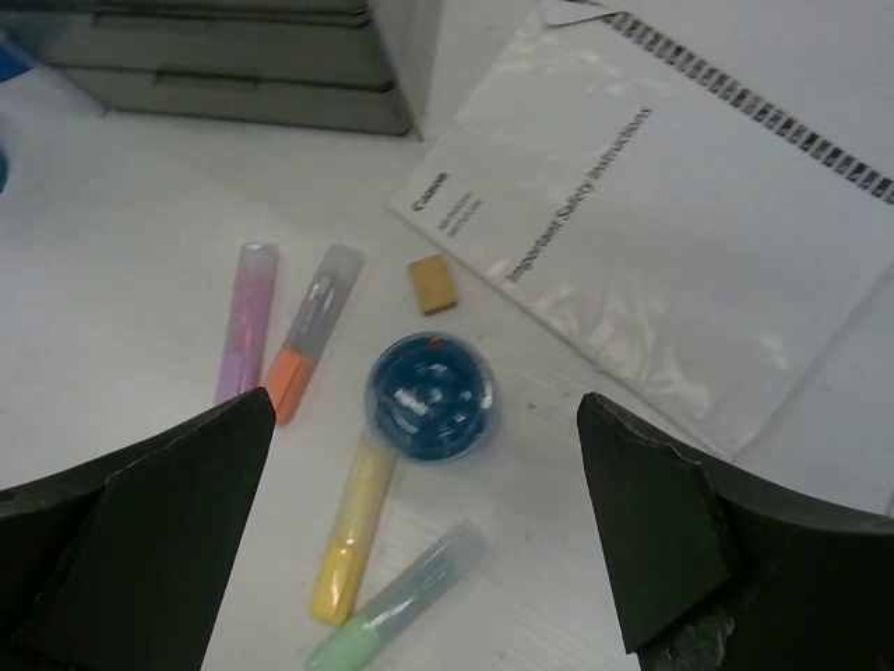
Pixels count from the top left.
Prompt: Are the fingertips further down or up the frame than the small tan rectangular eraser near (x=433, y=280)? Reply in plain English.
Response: In the frame, the fingertips appear further down.

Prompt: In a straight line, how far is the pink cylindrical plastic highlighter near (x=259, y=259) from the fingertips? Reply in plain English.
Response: The pink cylindrical plastic highlighter near (x=259, y=259) sits 0.25 m from the gripper's fingertips.

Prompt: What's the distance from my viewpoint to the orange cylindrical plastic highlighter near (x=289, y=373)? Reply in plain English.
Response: The depth of the orange cylindrical plastic highlighter near (x=289, y=373) is 0.33 m.

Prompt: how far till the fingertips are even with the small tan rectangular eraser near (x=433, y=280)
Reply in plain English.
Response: The approach-axis offset between the TCP and the small tan rectangular eraser near (x=433, y=280) is 0.16 m.

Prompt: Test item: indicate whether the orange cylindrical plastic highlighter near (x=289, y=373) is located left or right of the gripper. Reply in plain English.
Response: With respect to the fingers, the orange cylindrical plastic highlighter near (x=289, y=373) is located on the left.

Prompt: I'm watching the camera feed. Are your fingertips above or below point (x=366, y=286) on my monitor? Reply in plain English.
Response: The fingertips appear below point (x=366, y=286) in the photo.

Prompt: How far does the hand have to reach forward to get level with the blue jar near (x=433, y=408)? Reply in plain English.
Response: Along the tool axis, the blue jar near (x=433, y=408) sits beyond the tool tip by 0.06 m.

